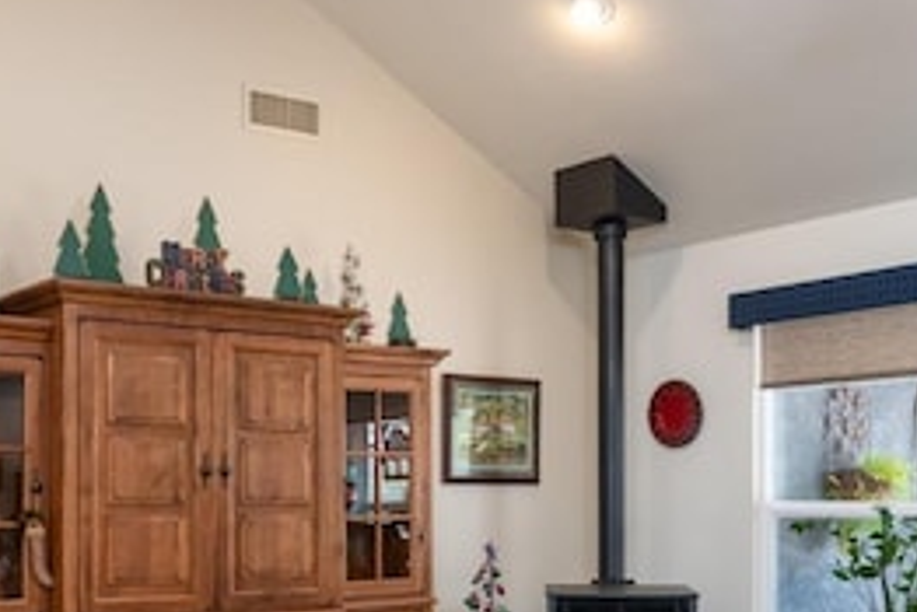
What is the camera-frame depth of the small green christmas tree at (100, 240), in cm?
441.0
